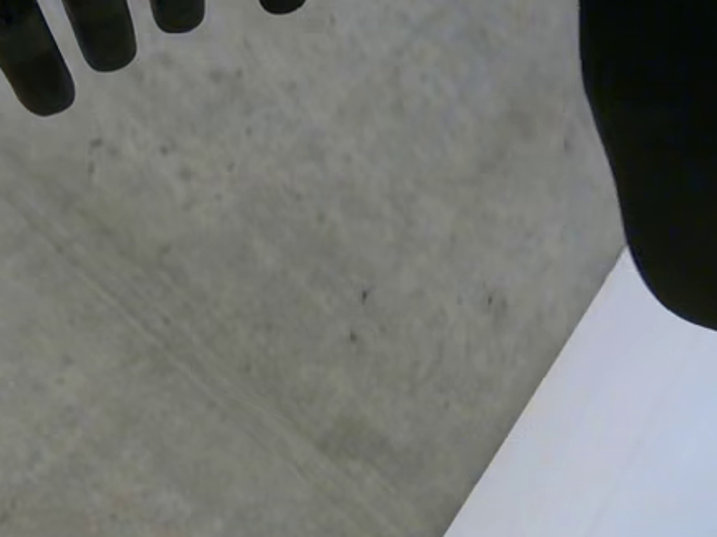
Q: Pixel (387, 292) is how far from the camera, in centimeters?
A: 57.5 cm
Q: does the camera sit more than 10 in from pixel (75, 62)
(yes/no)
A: Yes
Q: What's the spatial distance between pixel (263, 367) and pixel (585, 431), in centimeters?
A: 24.0 cm
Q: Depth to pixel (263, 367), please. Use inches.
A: 20.5 in
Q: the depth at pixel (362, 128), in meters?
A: 0.619 m
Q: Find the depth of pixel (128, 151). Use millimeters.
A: 540 mm
